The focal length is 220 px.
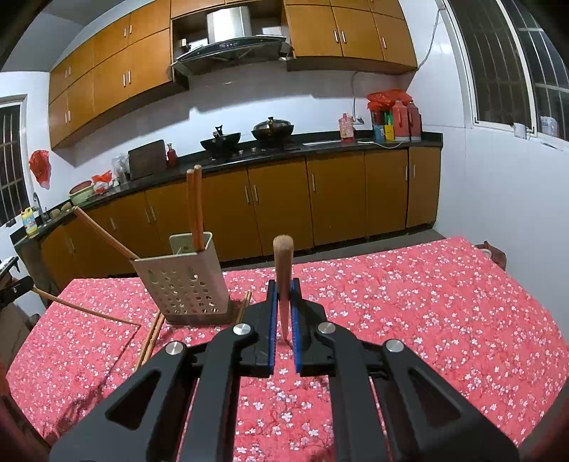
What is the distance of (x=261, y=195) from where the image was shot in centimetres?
141.6

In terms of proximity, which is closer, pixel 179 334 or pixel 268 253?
pixel 179 334

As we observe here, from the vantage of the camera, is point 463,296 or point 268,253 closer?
point 463,296

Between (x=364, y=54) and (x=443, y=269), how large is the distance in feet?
5.61

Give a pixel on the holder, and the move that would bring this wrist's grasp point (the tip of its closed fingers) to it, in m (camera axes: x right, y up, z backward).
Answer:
[185,284], offset (-0.146, -0.043, -0.163)

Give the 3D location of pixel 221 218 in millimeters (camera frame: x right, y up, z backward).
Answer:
(-429, 85, -1452)

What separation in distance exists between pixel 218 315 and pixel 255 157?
3.827 feet

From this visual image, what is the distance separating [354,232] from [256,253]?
0.74 m

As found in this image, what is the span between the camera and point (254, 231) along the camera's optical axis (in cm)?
152.2

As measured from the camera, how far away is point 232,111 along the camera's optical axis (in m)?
1.65

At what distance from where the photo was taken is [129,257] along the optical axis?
0.861 feet

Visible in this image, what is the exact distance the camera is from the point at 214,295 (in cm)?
30.7

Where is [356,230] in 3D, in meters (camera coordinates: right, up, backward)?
(0.547, 0.000, -1.602)

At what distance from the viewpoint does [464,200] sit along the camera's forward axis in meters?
1.24

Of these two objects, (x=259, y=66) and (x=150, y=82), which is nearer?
(x=150, y=82)

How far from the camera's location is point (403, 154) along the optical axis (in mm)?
1370

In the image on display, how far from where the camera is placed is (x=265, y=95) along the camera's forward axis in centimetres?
162.8

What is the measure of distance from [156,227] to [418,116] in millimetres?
2318
